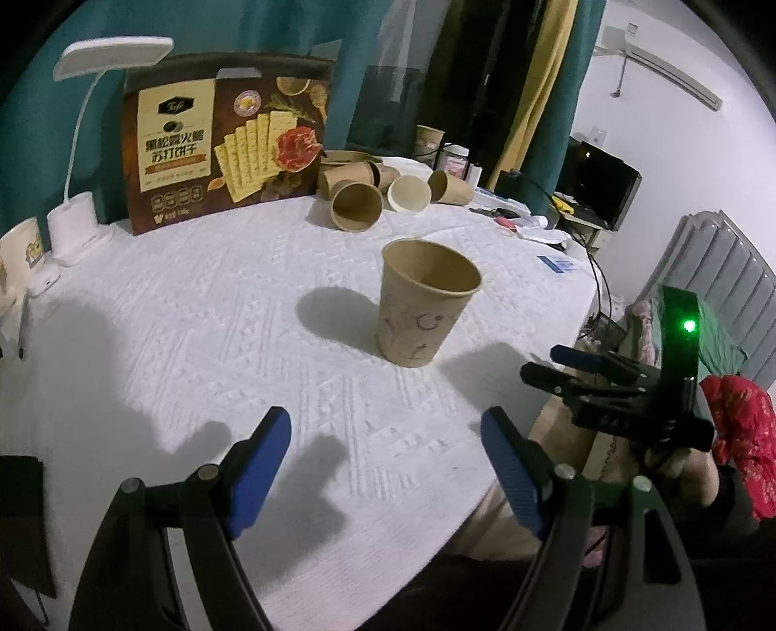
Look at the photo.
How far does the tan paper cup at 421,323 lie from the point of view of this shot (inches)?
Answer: 8.1 inches
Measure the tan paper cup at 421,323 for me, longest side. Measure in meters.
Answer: 0.101 meters
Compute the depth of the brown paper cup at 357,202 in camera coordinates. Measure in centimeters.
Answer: 41.3 centimeters
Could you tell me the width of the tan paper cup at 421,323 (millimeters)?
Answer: 61 millimeters
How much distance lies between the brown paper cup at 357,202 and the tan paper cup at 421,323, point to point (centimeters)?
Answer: 28.5 centimeters
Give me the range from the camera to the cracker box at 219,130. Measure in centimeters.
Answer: 30.1 centimeters
